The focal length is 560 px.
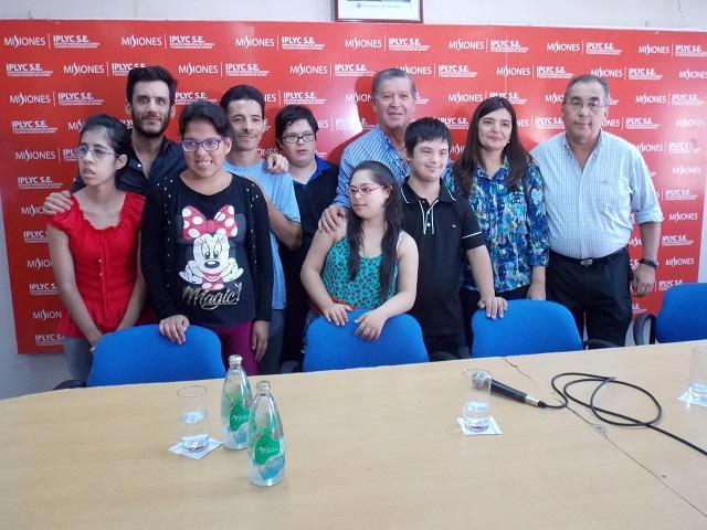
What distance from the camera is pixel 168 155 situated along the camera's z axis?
2.67 m

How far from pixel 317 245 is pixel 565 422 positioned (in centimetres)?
129

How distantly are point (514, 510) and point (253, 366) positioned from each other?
1.52 meters

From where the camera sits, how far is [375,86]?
9.91ft

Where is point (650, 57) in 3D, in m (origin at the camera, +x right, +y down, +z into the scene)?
(1.90, -1.32, 3.61)

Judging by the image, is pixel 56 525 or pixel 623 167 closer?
pixel 56 525

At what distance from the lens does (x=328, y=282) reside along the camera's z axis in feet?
7.96

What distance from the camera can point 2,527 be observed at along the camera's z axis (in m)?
1.10

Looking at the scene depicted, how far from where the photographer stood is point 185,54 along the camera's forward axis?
10.4 ft

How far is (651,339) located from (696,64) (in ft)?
6.63

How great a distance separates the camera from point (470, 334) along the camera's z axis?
9.83ft

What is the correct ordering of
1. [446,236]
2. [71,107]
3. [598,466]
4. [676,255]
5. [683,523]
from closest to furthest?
[683,523] < [598,466] < [446,236] < [71,107] < [676,255]

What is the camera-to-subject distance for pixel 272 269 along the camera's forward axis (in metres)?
2.42

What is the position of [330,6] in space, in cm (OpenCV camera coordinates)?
(-13, -151, 329)

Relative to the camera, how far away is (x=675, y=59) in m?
3.64

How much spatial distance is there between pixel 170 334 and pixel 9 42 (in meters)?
2.11

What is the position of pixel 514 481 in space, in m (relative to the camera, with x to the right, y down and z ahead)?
(0.35, 0.47, 1.24)

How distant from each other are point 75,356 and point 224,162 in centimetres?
110

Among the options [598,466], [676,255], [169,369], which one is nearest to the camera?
[598,466]

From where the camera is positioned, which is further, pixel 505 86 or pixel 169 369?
pixel 505 86

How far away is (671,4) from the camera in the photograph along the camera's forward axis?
12.0ft

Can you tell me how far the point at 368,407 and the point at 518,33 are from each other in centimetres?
277

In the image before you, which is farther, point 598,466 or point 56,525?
point 598,466
